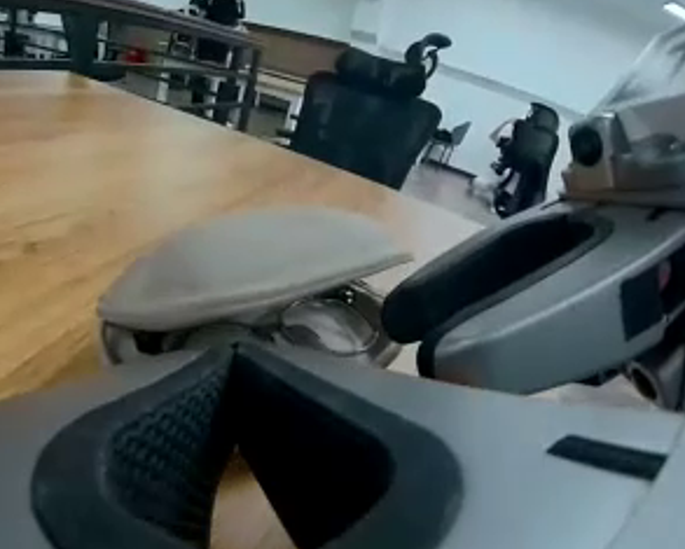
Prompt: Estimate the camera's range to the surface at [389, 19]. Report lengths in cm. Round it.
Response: 460 centimeters.

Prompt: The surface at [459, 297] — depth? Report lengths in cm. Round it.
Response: 15 centimeters.

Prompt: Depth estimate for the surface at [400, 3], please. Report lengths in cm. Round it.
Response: 444 centimeters.

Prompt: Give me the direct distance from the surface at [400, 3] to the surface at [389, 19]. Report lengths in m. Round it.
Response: 0.31 meters.

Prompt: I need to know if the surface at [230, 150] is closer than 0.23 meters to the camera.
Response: No.

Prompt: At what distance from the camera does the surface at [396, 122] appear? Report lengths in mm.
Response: 1270 millimeters.

